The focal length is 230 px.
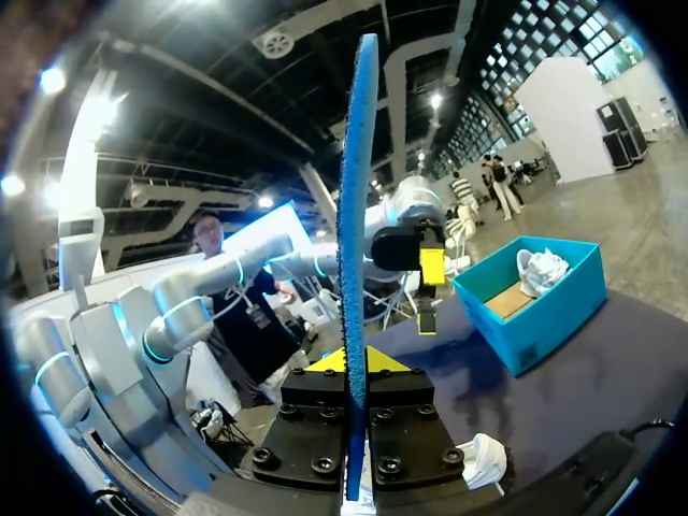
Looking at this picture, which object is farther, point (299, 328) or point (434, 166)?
point (434, 166)

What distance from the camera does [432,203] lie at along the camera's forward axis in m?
0.39

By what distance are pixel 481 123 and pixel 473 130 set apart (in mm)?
392

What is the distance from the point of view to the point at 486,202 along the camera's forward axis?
18.924 feet

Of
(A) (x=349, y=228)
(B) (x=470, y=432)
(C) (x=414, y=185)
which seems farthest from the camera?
(C) (x=414, y=185)

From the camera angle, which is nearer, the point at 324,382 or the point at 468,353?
the point at 324,382

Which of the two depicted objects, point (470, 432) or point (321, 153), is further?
point (321, 153)

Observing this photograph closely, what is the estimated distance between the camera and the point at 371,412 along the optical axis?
66 millimetres

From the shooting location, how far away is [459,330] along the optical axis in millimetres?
627

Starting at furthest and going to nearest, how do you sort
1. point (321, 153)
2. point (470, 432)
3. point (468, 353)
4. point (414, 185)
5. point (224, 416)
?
point (321, 153), point (224, 416), point (468, 353), point (414, 185), point (470, 432)

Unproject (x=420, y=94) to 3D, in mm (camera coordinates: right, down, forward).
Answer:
(1805, -4975, 5069)

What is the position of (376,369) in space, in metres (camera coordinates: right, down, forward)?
(0.007, 0.042, 0.084)

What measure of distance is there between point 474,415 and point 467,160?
7.65 m

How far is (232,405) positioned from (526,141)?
905.8 cm

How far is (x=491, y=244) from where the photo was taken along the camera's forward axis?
343.8cm

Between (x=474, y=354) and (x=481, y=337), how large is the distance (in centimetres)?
6.7

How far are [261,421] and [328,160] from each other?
6.88 metres

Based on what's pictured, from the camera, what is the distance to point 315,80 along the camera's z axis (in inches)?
154.68

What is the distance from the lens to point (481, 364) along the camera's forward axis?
1.420 ft

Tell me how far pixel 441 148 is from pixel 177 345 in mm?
7861

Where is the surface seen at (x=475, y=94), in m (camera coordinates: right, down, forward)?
(3.733, -5.450, 4.991)

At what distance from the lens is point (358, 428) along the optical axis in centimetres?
7.4

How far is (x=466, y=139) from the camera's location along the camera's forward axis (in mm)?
5984
